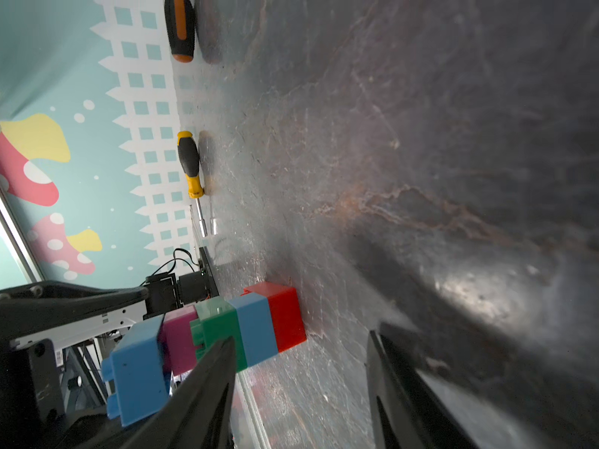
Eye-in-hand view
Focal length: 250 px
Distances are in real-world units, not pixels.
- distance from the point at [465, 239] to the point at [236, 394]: 0.558 metres
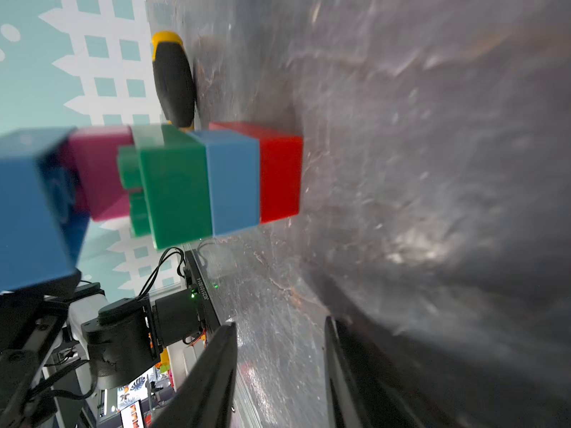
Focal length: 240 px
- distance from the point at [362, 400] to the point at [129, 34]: 0.585 metres
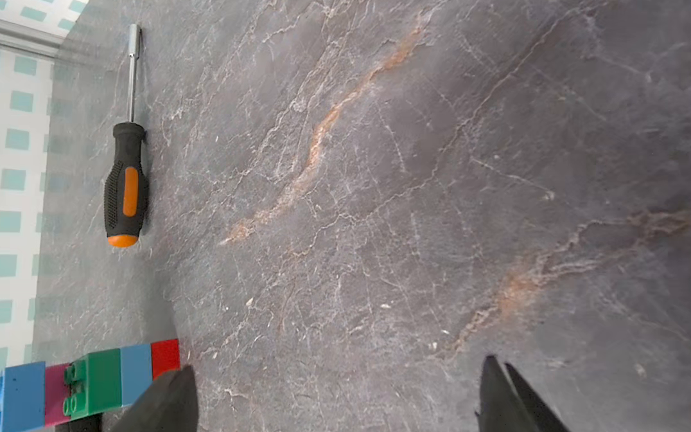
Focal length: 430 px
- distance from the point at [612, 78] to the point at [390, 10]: 0.097 metres
